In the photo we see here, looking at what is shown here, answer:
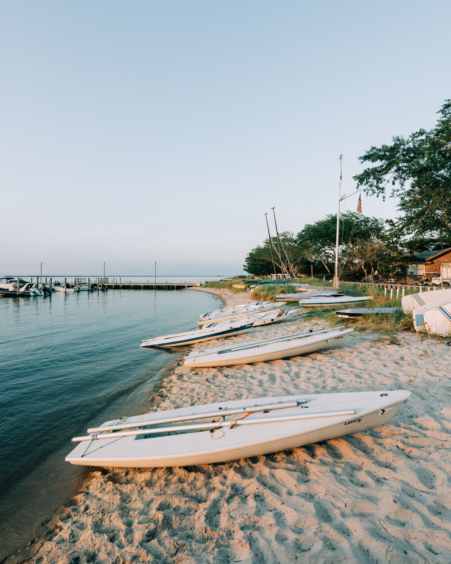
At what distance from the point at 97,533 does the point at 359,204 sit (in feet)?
68.4

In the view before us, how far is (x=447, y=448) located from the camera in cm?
320

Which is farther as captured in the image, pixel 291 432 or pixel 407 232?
pixel 407 232

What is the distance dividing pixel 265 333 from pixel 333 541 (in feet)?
29.2

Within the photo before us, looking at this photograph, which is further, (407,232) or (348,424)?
(407,232)

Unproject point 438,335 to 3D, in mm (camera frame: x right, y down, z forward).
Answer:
(5587, 1398, 7176)

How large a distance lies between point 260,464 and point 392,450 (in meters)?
1.61

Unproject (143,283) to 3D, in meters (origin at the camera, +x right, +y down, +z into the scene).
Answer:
(-21.39, 0.42, 71.38)

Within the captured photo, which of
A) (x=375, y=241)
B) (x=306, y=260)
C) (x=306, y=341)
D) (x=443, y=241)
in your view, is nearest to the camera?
(x=306, y=341)

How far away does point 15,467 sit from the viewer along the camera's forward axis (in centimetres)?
420

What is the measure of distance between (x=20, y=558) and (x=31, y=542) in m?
0.18

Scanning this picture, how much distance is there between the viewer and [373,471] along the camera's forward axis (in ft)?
9.96

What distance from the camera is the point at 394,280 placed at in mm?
33375

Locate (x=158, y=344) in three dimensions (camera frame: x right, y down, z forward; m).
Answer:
(-2.59, 2.44, 10.64)

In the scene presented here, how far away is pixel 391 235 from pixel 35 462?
35.2m

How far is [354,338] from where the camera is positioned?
324 inches

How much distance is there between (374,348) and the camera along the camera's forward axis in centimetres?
710

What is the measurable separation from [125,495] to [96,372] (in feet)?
19.3

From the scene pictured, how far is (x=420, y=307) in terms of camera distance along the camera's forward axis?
8.08 meters

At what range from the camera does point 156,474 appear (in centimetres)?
348

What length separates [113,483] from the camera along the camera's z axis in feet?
11.4

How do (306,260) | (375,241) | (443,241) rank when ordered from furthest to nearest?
(306,260)
(375,241)
(443,241)

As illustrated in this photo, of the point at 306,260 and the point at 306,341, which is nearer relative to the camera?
the point at 306,341
